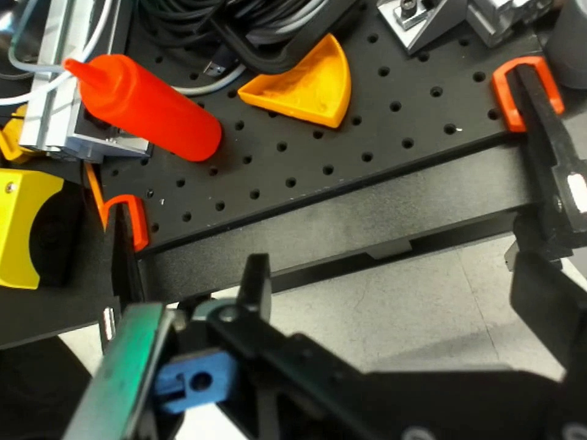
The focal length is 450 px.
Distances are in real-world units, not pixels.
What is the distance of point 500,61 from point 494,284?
75.0cm

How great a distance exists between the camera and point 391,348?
95.0cm

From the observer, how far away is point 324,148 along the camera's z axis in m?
0.29

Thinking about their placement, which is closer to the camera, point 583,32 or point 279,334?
point 279,334

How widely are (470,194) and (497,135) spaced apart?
0.122 feet

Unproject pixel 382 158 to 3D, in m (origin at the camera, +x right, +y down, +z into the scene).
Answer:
(0.055, -0.038, 0.275)

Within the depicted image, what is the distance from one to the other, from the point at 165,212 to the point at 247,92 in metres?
0.10

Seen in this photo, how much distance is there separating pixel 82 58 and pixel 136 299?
0.17 metres

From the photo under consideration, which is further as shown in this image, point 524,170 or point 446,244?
point 446,244

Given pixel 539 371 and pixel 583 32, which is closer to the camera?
pixel 583 32

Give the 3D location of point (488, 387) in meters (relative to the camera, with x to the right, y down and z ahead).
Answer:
(0.039, 0.034, 0.089)

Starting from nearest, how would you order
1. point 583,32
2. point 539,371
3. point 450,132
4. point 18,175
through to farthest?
point 583,32, point 450,132, point 18,175, point 539,371

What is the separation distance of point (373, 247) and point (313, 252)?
38 millimetres

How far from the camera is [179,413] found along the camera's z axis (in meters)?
0.11

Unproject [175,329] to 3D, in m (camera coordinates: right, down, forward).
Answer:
(-0.031, 0.028, 0.118)

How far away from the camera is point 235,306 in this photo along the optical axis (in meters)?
0.12

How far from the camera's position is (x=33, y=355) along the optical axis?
3.592 feet

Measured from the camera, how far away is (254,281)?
5.28 inches

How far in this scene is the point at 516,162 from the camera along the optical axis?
0.26 metres

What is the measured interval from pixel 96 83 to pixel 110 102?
0.01 meters

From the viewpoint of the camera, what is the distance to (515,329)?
884 millimetres

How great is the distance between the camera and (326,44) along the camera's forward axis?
289mm

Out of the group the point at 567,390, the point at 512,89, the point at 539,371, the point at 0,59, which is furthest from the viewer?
the point at 539,371
